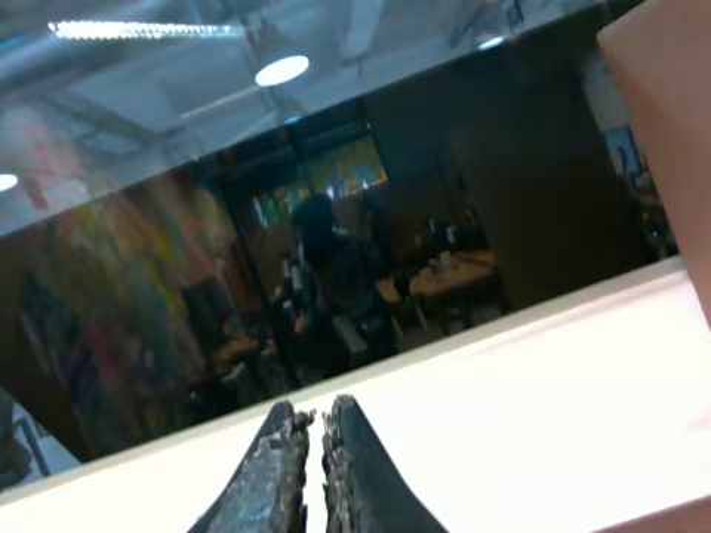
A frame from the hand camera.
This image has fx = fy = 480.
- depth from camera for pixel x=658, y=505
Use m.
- I'd estimate 0.862 m.
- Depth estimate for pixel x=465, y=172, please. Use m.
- Approximately 0.899 m.
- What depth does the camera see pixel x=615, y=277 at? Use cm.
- It's 86.7 cm away.
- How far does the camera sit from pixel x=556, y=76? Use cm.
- 85.1 cm or so.
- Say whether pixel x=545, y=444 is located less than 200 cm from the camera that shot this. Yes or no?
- yes
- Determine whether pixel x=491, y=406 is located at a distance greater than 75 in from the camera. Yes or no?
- no
